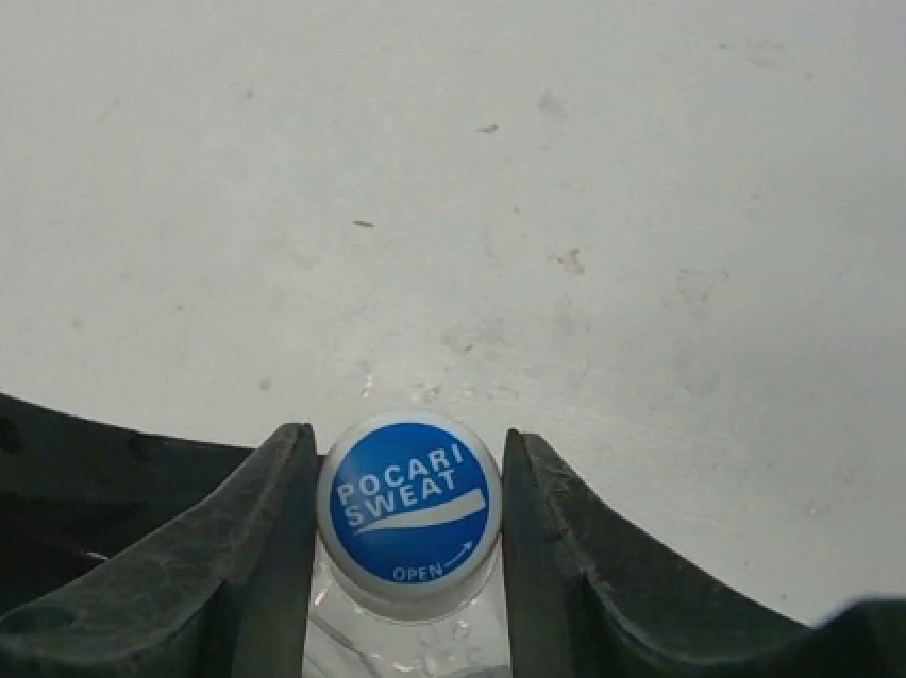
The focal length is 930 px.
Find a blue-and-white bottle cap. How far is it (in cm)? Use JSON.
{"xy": [409, 477], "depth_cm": 14.1}
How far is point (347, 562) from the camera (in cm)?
13.9
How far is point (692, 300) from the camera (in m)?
0.492
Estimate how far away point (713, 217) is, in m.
0.500
